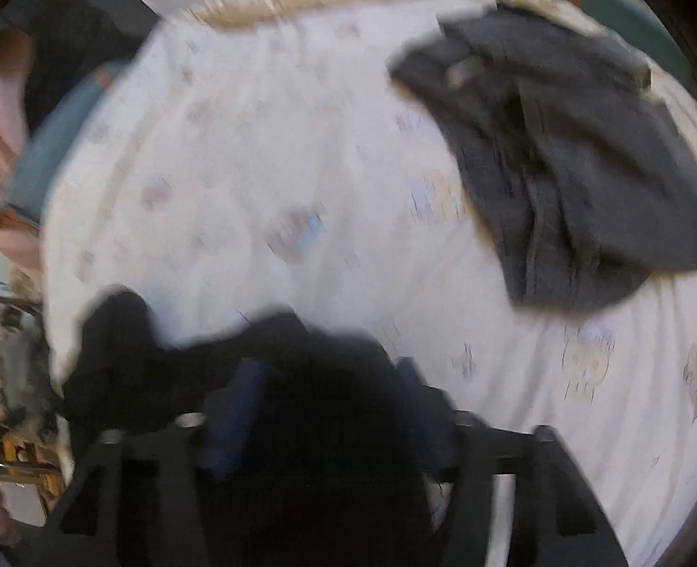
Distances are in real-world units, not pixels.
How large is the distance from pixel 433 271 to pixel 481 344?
0.063m

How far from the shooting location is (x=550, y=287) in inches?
6.40

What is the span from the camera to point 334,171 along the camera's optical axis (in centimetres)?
26.3

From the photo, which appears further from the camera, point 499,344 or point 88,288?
point 88,288

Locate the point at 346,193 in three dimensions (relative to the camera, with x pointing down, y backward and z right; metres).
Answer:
(-0.081, -0.250, -0.001)

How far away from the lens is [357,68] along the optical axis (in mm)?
325

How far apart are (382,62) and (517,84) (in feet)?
0.699

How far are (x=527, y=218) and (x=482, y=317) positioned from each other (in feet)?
0.263

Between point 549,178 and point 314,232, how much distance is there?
0.204m

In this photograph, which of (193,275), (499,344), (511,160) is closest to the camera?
(499,344)

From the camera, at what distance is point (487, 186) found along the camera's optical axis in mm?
208

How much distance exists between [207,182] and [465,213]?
0.282m

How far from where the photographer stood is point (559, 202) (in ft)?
0.540

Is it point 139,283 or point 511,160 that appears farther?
point 139,283

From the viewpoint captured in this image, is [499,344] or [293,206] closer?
[499,344]

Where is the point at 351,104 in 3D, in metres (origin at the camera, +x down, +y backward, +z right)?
(-0.212, -0.295, 0.007)

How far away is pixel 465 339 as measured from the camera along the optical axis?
183 millimetres

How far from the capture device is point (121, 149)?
346 mm

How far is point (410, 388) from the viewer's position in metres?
0.095

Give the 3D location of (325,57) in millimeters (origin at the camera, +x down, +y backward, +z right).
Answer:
(-366, -359, -30)

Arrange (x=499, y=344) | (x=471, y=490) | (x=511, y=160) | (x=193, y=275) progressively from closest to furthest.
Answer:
(x=471, y=490) < (x=499, y=344) < (x=511, y=160) < (x=193, y=275)

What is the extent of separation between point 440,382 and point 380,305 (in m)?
0.070

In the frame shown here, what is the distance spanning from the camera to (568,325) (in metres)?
0.162
